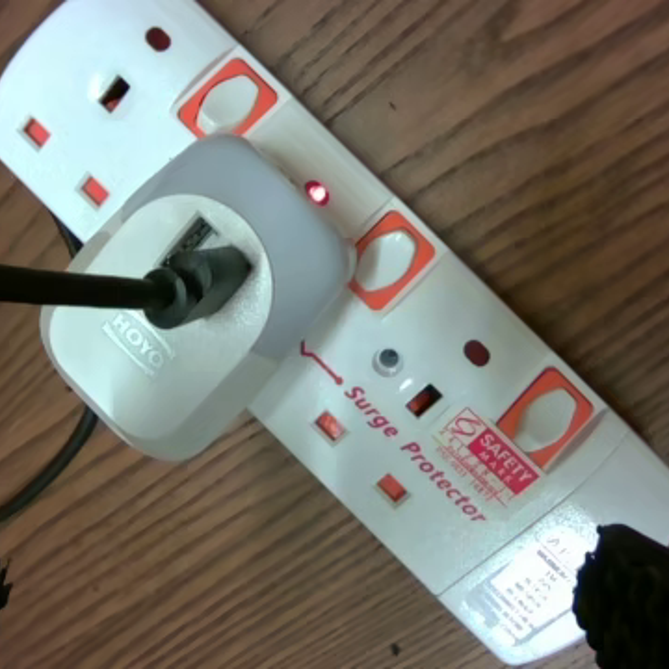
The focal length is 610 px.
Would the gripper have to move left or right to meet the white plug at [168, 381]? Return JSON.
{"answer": "left"}
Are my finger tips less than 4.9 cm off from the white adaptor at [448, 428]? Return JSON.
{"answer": false}
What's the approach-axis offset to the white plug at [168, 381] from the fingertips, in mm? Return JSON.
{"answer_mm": 35}
